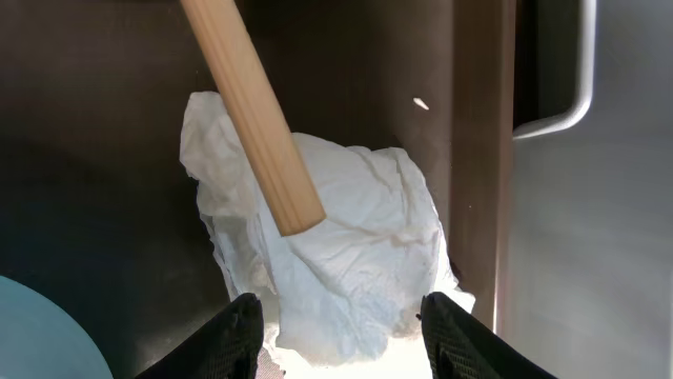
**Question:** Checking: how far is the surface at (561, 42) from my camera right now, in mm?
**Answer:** The distance between the lens and the surface at (561, 42) is 112 millimetres.

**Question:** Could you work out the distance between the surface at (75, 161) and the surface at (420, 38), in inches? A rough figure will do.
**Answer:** The straight-line distance between the surface at (75, 161) and the surface at (420, 38) is 5 inches.

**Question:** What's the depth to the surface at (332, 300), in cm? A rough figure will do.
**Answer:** The range from the camera to the surface at (332, 300) is 9 centimetres.

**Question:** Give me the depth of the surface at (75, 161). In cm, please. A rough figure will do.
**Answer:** From the lens, the surface at (75, 161) is about 9 centimetres away.

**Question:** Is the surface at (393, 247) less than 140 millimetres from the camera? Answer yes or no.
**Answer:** Yes

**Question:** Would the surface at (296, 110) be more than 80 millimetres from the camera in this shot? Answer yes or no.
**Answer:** Yes

